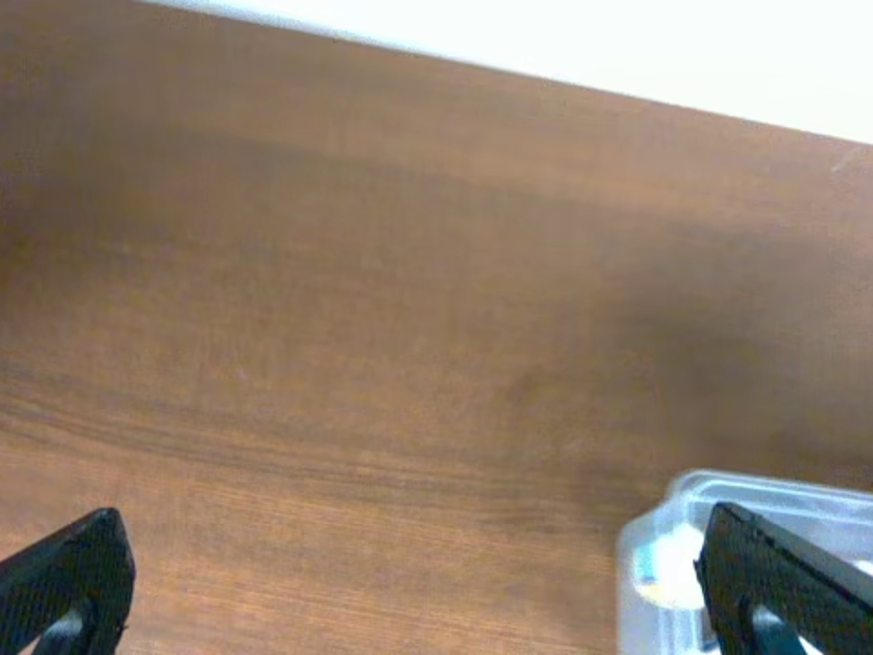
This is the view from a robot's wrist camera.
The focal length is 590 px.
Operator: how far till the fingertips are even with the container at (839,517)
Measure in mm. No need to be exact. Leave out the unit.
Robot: 174
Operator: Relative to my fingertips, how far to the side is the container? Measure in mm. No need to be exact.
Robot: 230 right
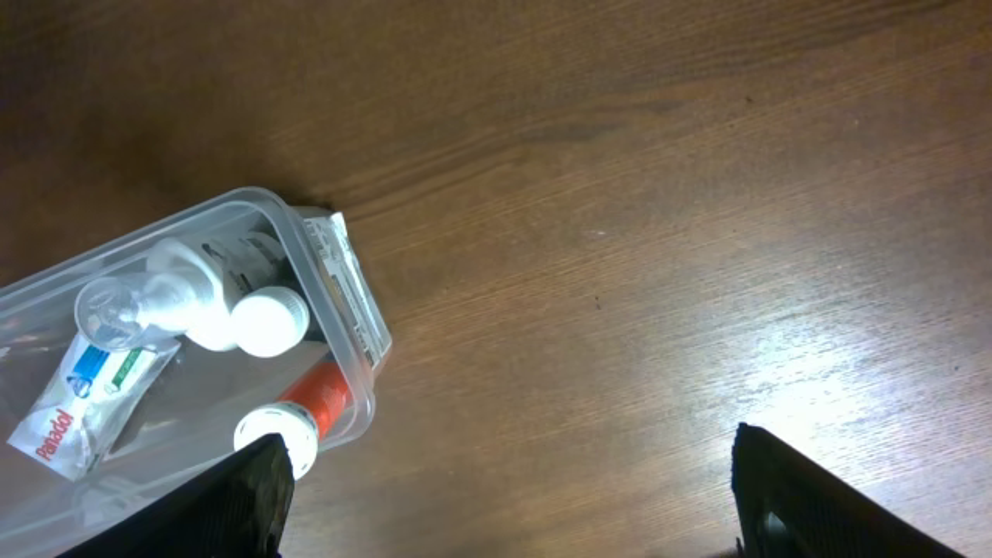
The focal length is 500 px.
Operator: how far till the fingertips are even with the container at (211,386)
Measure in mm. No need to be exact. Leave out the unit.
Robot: 219
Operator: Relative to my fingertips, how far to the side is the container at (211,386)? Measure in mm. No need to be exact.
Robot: 201 left
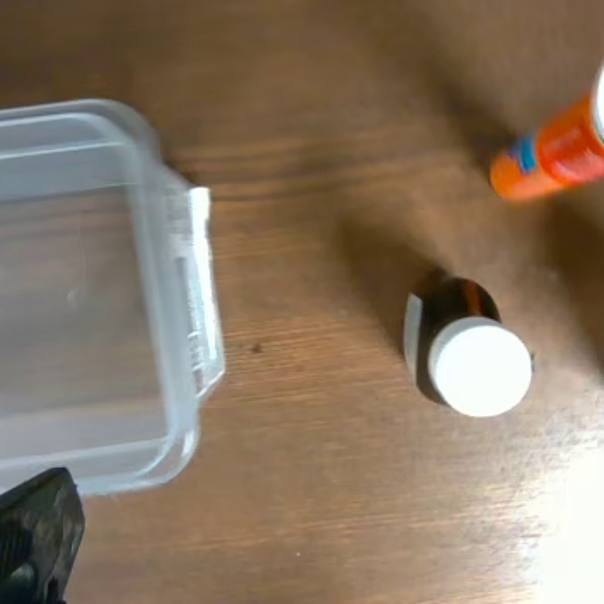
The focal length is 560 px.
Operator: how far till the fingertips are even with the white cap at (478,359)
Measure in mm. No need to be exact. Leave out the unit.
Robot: 76
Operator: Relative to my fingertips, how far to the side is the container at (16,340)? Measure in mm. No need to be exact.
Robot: 174 left
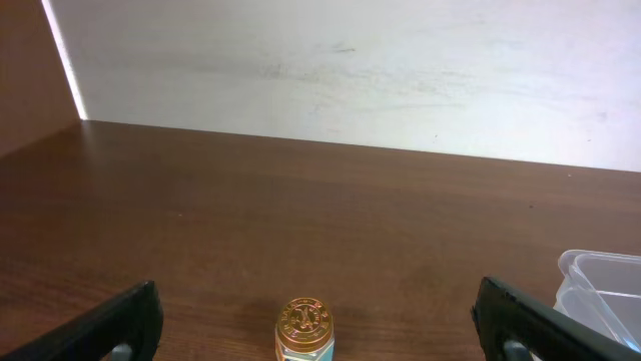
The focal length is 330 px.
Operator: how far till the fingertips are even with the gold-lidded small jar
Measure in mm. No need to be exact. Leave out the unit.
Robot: 89
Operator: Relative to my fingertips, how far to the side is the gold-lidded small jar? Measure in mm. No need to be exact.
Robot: 11 left
